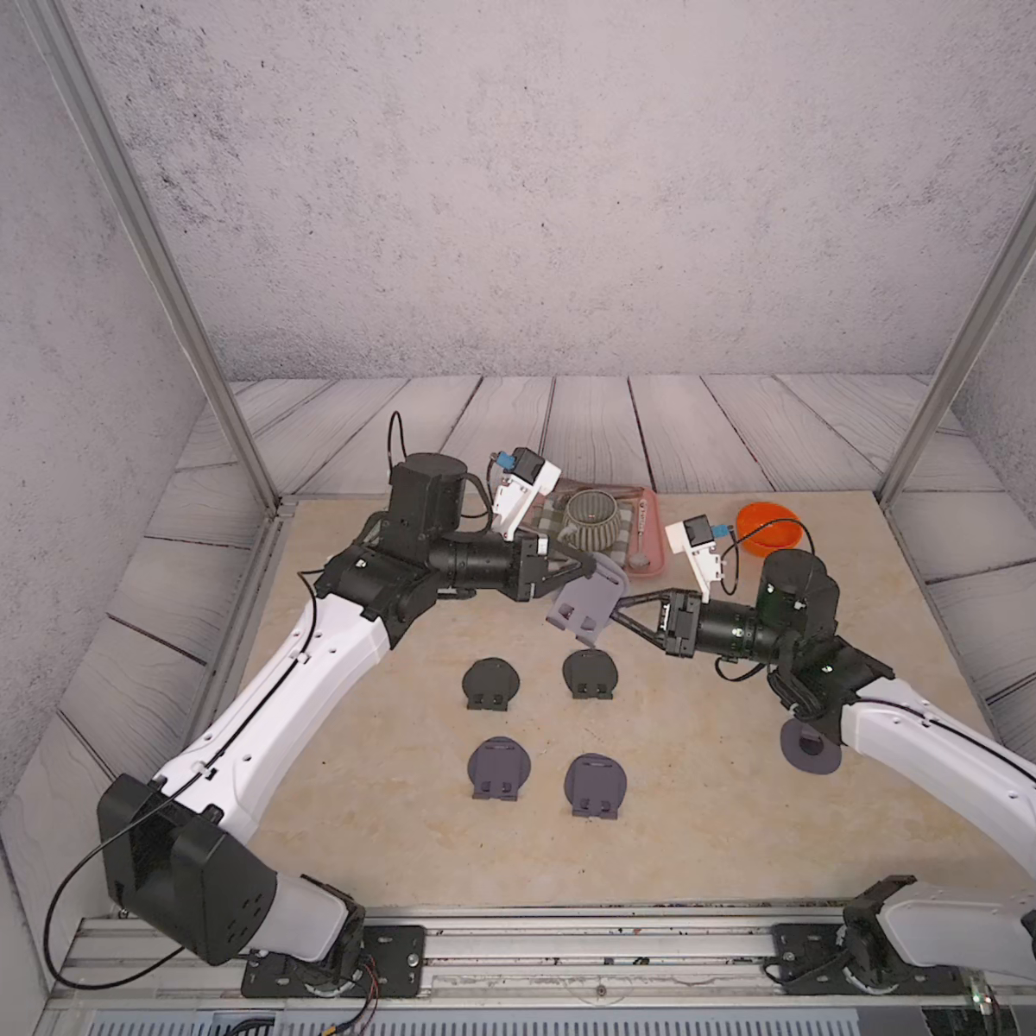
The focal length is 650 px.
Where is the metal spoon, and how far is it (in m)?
(637, 562), 1.109 m
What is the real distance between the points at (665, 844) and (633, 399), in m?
0.694
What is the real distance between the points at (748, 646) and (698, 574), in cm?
8.7
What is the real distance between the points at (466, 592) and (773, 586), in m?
0.291
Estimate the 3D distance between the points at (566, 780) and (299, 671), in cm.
51.5
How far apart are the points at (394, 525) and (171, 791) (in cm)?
25.7
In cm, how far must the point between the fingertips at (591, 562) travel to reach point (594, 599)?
4.2
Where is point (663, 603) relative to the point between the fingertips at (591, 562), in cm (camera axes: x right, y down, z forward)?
7.5, 4.3, -0.5
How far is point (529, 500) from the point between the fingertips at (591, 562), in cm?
10.4
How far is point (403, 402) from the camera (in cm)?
111.6
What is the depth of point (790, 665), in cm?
61.5
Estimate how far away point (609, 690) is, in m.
0.963
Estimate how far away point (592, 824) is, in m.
0.850
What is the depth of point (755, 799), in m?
0.875
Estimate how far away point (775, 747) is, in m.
0.920
